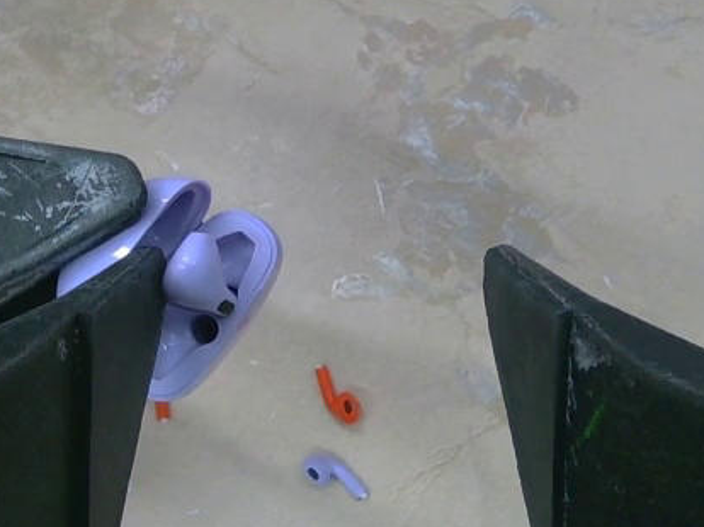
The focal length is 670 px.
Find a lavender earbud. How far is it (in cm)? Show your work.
Position in the image: (327, 468)
Edges: (303, 462), (363, 483)
Span in the image = √((363 − 303)² + (483 − 462)²) = 64 px
Real span ≈ 3.0 cm
Depth = focal length × real span ÷ span in the image = 670 × 3.0 ÷ 64 = 31.4 cm
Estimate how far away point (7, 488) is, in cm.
7.8
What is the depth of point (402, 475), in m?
0.318
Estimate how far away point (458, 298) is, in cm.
34.2
